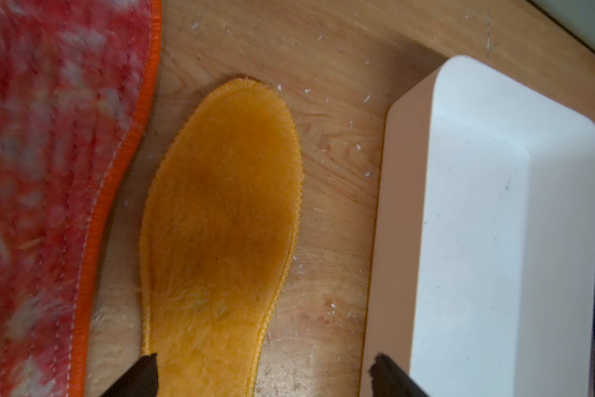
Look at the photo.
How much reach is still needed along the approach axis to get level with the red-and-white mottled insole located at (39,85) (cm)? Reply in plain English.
In the gripper's forward direction, the gap from the tips to the red-and-white mottled insole located at (39,85) measures 6 cm.

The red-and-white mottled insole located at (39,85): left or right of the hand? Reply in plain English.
For alignment with the red-and-white mottled insole located at (39,85), the direction of travel is left.

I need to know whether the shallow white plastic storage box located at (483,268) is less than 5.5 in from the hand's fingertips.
No.

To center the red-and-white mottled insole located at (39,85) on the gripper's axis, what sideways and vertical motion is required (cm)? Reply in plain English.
The alignment correction needed for the red-and-white mottled insole located at (39,85) in the gripper's frame is 9 cm left and 9 cm up.

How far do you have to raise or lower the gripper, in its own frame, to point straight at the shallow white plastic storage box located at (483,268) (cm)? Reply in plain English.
The gripper's vertical error to the shallow white plastic storage box located at (483,268), expressed in its own frame, is 4 cm down.

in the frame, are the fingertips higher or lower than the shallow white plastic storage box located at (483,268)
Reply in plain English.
In the frame, the fingertips appear lower than the shallow white plastic storage box located at (483,268).

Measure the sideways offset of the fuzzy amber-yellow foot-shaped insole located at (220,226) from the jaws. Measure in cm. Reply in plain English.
Laterally, the fuzzy amber-yellow foot-shaped insole located at (220,226) lies away from the gripper tips by 2 cm left.

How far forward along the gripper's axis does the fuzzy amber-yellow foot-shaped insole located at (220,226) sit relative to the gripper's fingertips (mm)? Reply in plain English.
The axial distance from the jaws to the fuzzy amber-yellow foot-shaped insole located at (220,226) is 58 mm.

